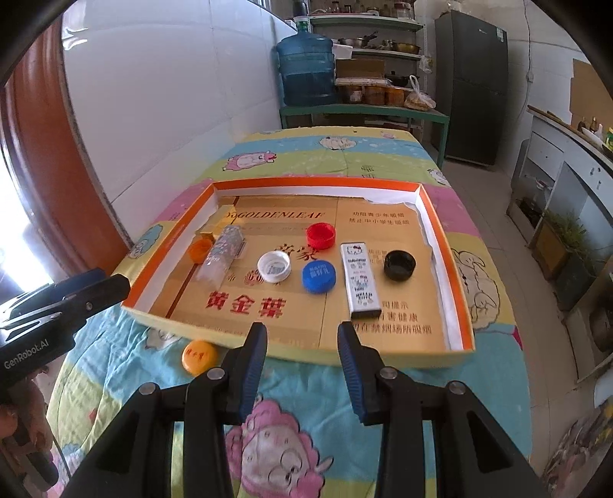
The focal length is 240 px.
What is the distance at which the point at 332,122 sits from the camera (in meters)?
1.56

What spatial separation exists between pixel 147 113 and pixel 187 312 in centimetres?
35.7

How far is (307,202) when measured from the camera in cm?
30.7

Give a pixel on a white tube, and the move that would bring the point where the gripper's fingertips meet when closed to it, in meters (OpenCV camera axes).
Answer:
[359, 285], offset (0.046, -0.022, 0.063)

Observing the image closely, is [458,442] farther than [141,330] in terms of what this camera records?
No

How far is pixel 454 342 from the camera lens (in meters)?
0.15

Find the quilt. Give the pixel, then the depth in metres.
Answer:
(344, 153), 0.438 metres

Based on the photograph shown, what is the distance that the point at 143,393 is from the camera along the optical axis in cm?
5.9

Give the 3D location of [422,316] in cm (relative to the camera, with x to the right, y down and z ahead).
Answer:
(10.0, 4.2, 17.9)

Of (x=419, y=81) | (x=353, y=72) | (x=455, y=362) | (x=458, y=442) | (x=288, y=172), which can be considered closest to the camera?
(x=458, y=442)

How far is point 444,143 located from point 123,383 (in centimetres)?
133.7

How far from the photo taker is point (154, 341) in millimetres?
183

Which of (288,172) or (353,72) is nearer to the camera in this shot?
(288,172)

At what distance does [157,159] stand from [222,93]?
31.8 centimetres

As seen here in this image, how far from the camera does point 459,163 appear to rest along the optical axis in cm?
162.8

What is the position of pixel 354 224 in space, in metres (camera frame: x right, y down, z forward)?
(0.059, -0.050, 0.267)

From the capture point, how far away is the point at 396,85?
4.861 ft

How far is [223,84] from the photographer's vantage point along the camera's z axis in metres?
0.47

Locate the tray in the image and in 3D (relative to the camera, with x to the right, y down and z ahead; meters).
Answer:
(456, 290), at (0.125, 0.019, 0.163)

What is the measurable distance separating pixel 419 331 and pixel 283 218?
0.20 metres

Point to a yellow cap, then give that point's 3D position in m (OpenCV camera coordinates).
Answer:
[199, 356], at (-0.082, 0.070, 0.163)
